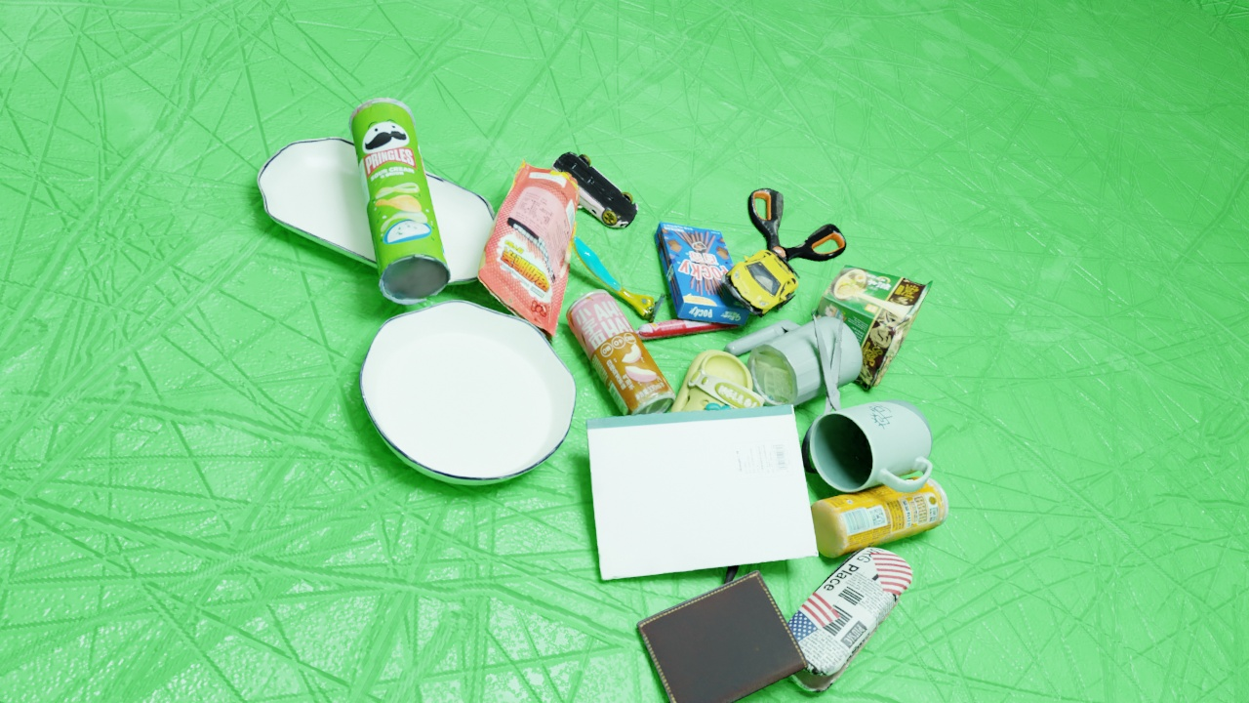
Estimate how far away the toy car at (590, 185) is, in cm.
111.5
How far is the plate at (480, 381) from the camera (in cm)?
86.2
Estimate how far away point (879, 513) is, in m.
0.89
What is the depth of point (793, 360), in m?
0.98
